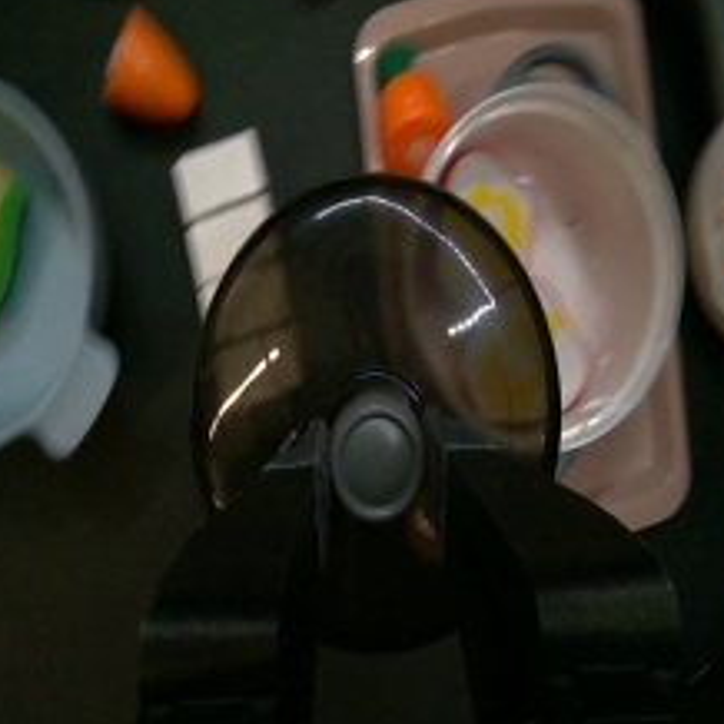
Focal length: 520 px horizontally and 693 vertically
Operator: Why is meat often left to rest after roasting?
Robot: Resting helps the meat keep its juices when it is cut.
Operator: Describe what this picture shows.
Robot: A black gripper holds a dark see-through lid by its knob above a dark surface with a pink tray, a pale pot, a bluish container, white blocks and orange toy-like food pieces.
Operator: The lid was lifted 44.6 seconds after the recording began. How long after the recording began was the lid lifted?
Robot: It was lifted 44.6 seconds after the recording began.
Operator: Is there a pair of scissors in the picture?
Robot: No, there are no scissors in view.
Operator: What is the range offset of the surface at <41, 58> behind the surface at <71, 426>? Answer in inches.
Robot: 2.5
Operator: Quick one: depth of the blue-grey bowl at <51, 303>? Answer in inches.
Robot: 10.2
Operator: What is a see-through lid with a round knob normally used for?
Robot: Covering a pot or pan
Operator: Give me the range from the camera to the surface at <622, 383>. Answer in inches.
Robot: 9.8
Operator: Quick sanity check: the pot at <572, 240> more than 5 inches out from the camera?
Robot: Yes.
